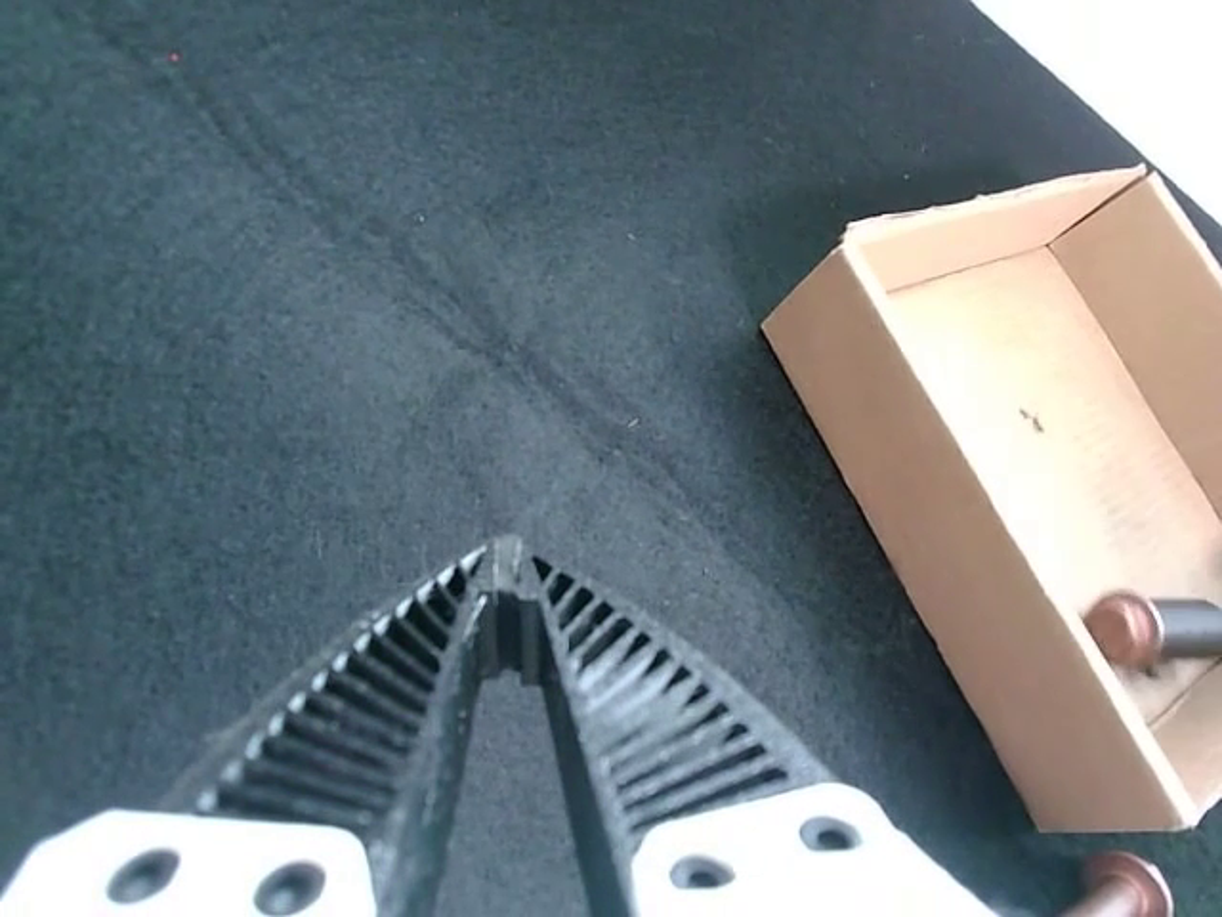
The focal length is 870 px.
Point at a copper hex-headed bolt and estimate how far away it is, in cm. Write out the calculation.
Pixel: (1138, 631)
Edges: (1153, 598), (1153, 663)
Size in pixels = 663 − 598 = 65 px
Actual size ≈ 1.7 cm
Depth = focal length × actual size / size in pixels = 870 × 1.7 / 65 = 22.8 cm
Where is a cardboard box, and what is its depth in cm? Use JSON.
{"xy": [1003, 358], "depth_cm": 26.9}
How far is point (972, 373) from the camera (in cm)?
26.1
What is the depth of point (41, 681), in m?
0.14
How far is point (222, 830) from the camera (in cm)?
7.5
